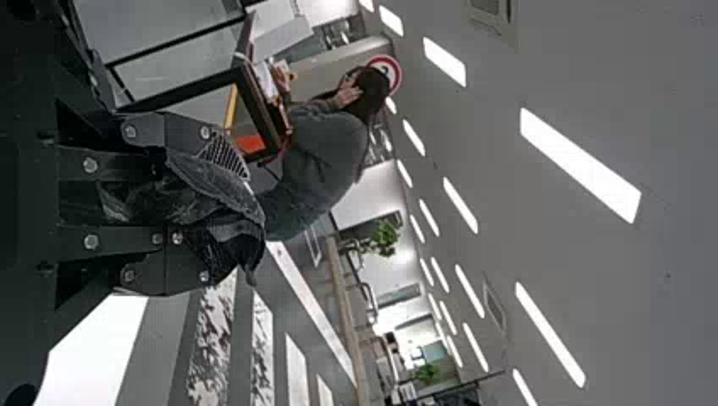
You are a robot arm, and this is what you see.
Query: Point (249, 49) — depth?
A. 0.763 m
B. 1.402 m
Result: B.
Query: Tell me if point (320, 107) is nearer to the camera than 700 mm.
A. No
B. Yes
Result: A.
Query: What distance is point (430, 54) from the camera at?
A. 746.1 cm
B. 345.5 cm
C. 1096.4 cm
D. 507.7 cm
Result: D.
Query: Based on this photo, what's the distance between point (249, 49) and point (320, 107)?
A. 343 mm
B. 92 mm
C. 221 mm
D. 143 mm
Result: A.
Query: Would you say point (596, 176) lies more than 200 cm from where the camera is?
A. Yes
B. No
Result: A.
